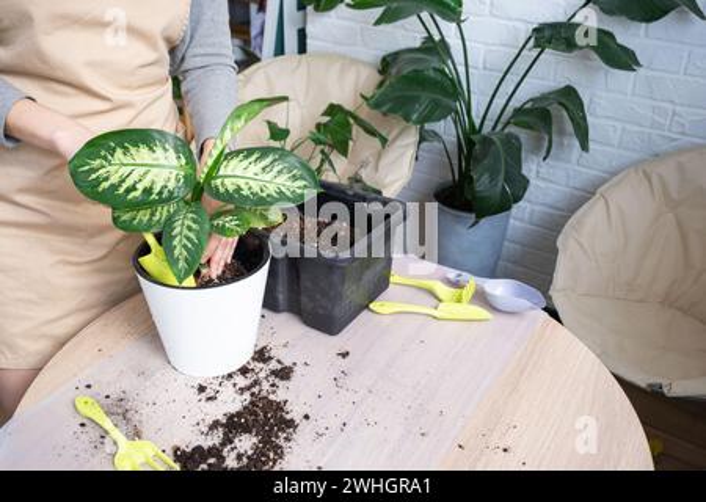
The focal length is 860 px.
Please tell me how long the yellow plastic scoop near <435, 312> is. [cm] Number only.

19

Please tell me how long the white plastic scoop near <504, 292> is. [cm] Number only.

17

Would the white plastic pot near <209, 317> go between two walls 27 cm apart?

yes

